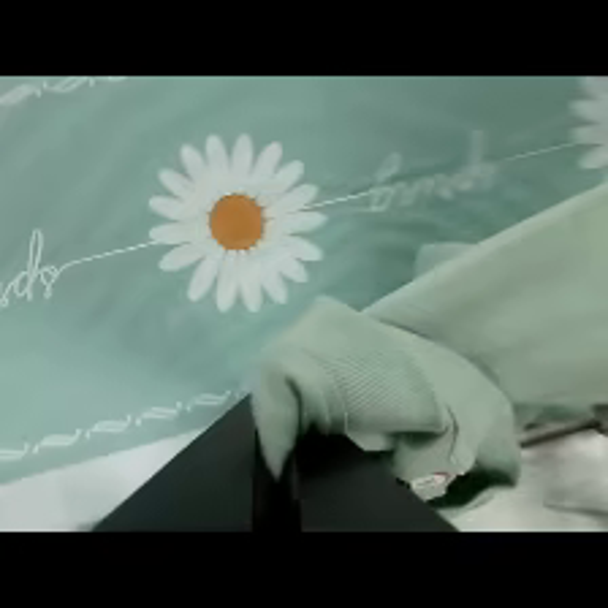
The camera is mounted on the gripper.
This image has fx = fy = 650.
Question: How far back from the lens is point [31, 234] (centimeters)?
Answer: roughly 42.9cm

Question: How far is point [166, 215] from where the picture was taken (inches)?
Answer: roughly 17.2in

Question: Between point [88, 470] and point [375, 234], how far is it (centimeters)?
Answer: roughly 25.7cm

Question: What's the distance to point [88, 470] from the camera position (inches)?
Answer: roughly 17.6in

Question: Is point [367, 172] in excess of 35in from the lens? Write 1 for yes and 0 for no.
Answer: 0

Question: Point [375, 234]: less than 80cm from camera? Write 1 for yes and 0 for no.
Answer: 1

